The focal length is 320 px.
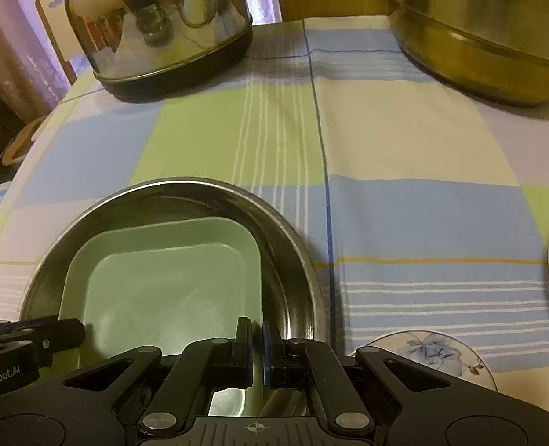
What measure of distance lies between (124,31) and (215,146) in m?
0.181

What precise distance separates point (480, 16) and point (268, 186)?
10.05 inches

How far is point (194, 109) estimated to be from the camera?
13.35 inches

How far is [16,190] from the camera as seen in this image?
1.062ft

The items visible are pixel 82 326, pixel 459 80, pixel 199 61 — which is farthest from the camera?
pixel 199 61

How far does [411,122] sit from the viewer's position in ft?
0.914

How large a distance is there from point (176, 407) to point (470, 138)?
30.6 cm

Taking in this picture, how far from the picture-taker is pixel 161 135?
1.057 feet

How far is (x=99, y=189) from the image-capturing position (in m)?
0.290

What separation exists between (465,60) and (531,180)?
131 millimetres

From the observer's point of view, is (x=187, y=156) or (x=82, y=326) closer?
(x=82, y=326)

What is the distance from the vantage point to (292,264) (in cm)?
18.3

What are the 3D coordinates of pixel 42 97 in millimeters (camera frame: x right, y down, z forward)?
(-1311, -756, 1450)

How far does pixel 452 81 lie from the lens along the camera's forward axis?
0.295m

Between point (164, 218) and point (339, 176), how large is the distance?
0.447ft

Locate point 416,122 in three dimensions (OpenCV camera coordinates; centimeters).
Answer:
(13.2, -9.5, 27.7)

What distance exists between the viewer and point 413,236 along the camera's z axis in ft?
0.698

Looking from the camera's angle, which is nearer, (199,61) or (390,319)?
(390,319)

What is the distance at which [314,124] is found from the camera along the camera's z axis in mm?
294

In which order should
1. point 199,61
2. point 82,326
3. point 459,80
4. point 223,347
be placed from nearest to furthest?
point 223,347 → point 82,326 → point 459,80 → point 199,61

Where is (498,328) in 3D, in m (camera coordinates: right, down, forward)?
(0.143, 0.063, 0.166)

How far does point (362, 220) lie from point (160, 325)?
0.492 ft

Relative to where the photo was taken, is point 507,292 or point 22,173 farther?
point 22,173
